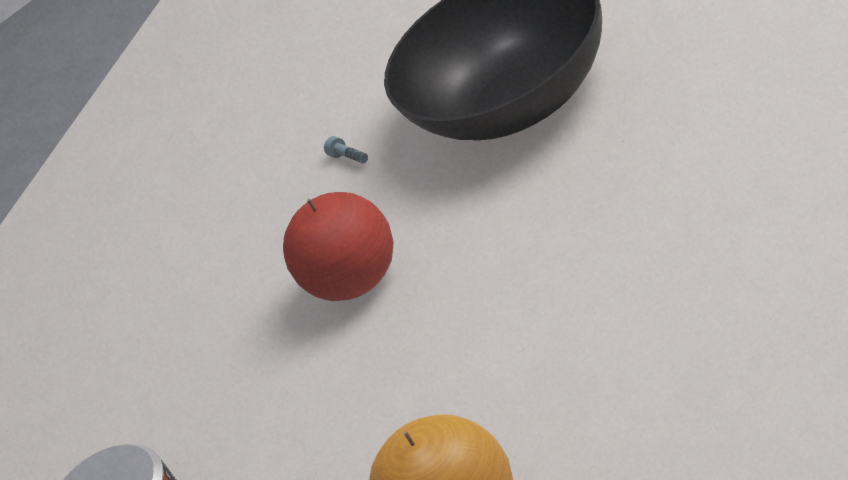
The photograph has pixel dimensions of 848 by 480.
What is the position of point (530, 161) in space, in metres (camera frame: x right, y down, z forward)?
(0.073, -0.054, 1.384)

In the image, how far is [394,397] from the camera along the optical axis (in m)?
1.268

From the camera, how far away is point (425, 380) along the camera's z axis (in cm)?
126.7

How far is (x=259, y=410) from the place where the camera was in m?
1.317

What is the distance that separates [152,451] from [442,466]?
25.8cm

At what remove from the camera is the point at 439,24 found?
1.480 m

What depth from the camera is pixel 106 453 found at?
129.6 centimetres

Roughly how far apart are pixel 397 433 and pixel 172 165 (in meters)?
0.513

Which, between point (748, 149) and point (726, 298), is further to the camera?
point (748, 149)

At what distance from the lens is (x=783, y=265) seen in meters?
1.202

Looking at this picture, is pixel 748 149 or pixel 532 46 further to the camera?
pixel 532 46

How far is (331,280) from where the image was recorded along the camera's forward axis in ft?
4.331

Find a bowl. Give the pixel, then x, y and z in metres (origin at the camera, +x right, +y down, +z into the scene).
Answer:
(492, 64), at (0.050, -0.129, 1.478)

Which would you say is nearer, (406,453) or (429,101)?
(406,453)

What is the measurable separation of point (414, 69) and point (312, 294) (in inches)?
8.39

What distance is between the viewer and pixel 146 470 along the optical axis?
4.152 feet

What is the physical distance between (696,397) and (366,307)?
0.910 feet

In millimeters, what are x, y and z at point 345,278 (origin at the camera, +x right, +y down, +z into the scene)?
(-52, 25, 1320)
